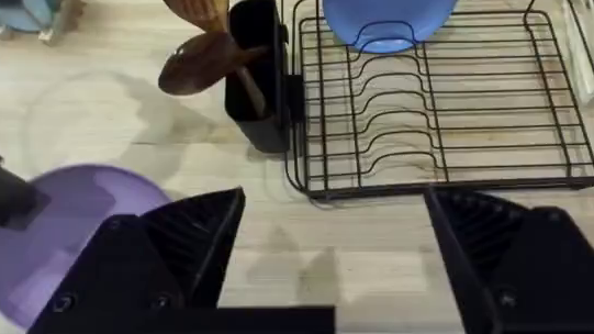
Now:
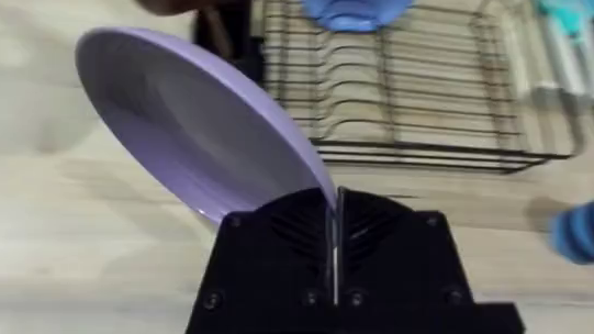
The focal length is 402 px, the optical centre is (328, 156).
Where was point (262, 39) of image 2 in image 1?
[300, 74]
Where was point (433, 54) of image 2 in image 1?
[480, 64]
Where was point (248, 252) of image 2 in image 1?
on the gripper
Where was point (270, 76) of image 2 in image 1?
[309, 112]
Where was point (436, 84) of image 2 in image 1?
[486, 97]
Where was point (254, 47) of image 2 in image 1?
[290, 89]
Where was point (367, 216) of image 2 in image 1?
on the gripper
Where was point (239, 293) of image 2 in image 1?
on the gripper
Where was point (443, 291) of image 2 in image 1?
on the gripper
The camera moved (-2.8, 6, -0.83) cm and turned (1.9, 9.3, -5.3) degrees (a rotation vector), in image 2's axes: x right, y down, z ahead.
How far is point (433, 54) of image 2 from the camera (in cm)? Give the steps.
Match in image 1: (480, 64)
Lens distortion: small
With the camera's turn undone = (480, 64) rotated by (-1.9, -9.3, 5.3) degrees = (415, 93)
Parallax in y = 93 - 54 = 39 px
Pixels from centre = 93 - 156 = -63 px
Depth = (focal length * move down - pixels from centre * move ahead) / parallax = (402 * 6 - (-63) * (-0.83)) / 39 = (2412 - 52.29) / 39 = 2359.71 / 39 = 60.5 cm
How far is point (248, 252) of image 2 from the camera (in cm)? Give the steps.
Match in image 1: it moves with the camera, so can't triangulate
Depth by eye ≈ 13.9 cm
